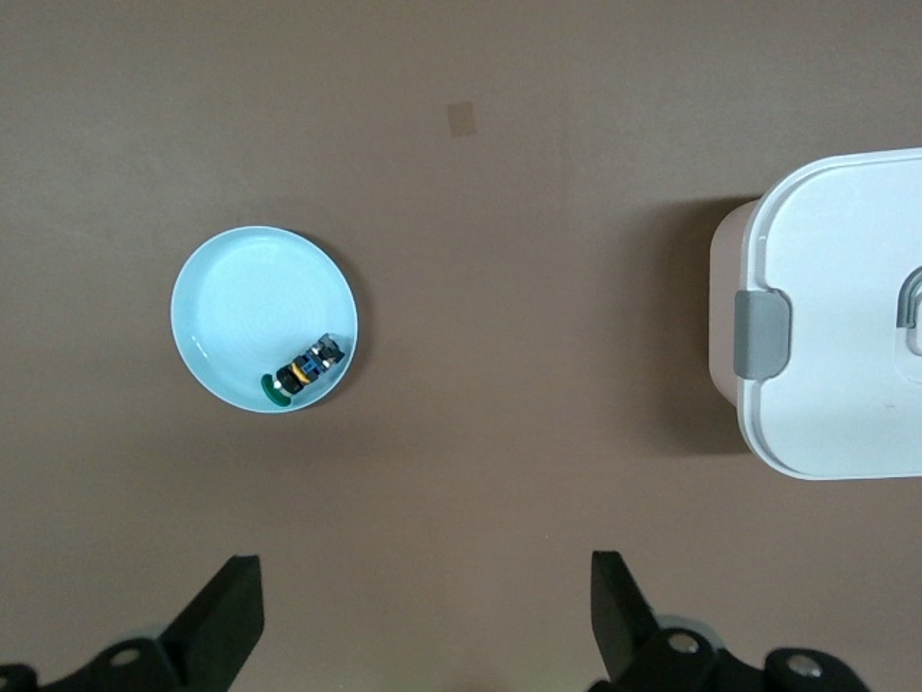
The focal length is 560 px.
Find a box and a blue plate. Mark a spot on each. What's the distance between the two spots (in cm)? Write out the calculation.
Box: at (830, 333), depth ≈ 40.6 cm
Blue plate: at (231, 310), depth ≈ 56.2 cm
Difference in the image plane ≈ 50.5 cm
Depth difference = 56.2 - 40.6 = 15.6 cm
Straight-line distance = √(difference in the image plane² + depth difference²) = √(50.5² + 15.6²) = 52.9 cm
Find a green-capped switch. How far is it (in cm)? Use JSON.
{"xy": [309, 371], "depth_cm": 53.2}
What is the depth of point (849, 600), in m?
0.601
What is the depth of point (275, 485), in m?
0.601
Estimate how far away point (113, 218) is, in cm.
54.9
